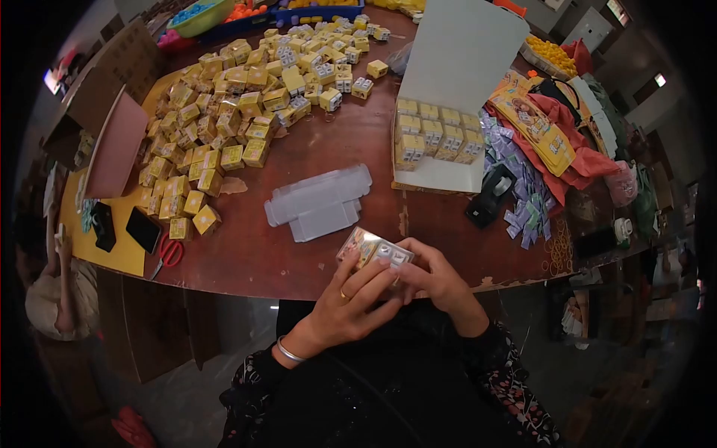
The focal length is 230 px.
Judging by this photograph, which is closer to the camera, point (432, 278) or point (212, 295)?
point (432, 278)

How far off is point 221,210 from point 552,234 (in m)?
0.875

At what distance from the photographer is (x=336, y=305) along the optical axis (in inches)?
10.36

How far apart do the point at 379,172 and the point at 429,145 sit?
0.425 feet

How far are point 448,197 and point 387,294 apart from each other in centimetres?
30.5

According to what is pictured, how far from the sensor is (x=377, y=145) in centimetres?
50.8

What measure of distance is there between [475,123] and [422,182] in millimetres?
205

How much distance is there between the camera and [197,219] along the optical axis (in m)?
0.385

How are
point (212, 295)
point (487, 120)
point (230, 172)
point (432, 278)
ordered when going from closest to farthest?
point (432, 278) → point (230, 172) → point (487, 120) → point (212, 295)

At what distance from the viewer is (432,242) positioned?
0.469 m

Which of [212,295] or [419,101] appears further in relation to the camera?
[212,295]

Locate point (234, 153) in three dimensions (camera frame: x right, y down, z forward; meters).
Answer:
(-0.280, -0.161, 0.425)

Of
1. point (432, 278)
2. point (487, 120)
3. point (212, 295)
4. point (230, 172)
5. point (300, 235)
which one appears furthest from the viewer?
point (212, 295)

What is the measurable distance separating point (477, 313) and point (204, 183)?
0.548 m

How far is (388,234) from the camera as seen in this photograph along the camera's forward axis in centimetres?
46.0

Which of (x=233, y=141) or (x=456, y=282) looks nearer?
(x=456, y=282)

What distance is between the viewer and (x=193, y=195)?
0.392 m

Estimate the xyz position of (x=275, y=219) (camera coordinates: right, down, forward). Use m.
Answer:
(-0.165, -0.015, 0.412)

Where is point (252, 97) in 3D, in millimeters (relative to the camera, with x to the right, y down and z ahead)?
(-234, -275, 387)

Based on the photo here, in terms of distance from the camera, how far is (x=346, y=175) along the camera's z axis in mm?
443

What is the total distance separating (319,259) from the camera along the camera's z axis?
426 mm

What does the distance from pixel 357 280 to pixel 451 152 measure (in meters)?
0.385

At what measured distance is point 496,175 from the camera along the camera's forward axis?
458mm
